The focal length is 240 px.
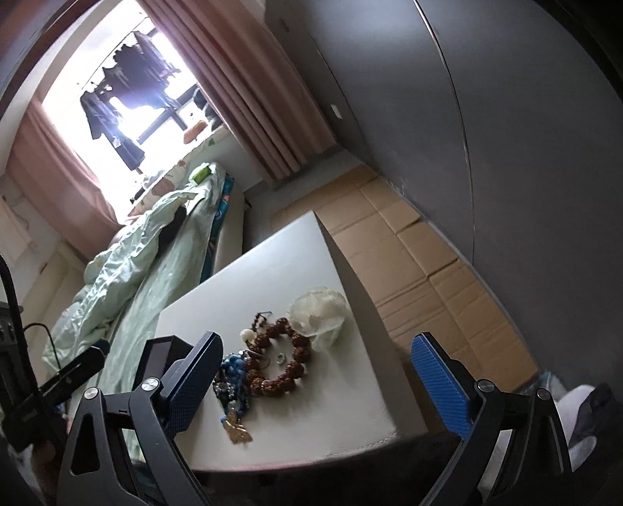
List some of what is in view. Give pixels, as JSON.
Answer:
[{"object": "brown bracelet", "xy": [282, 369]}]

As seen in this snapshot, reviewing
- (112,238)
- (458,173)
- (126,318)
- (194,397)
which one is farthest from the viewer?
(112,238)

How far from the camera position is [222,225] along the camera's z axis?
1.11 m

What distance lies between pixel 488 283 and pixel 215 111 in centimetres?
187.2

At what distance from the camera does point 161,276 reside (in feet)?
2.15

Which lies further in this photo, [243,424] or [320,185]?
[320,185]

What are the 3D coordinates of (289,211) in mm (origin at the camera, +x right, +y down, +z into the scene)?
(-155, -339, 1403)

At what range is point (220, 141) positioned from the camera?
1.47 metres

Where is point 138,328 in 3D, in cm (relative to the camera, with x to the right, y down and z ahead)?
(-49.3, 16.7, 52.1)

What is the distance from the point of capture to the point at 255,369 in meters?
0.25

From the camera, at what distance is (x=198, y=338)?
357mm

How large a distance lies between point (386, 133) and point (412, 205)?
332mm

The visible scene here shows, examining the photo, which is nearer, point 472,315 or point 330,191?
point 472,315

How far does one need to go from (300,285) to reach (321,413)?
0.541 feet

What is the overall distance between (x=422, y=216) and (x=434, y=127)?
466mm

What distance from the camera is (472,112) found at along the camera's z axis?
28.7cm

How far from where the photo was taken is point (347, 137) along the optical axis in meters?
1.31

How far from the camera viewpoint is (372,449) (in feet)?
0.48
